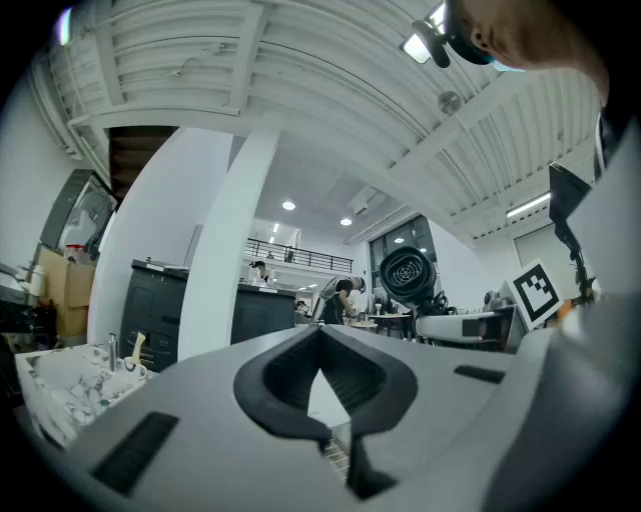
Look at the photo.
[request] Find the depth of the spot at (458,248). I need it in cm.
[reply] 361.0 centimetres
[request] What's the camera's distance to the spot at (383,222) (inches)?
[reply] 255.7 inches
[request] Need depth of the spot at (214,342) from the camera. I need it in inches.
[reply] 20.5 inches
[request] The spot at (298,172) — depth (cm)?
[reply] 447.7 centimetres
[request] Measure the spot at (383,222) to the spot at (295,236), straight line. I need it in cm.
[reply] 411.7 centimetres
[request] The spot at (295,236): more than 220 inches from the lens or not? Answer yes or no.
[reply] Yes
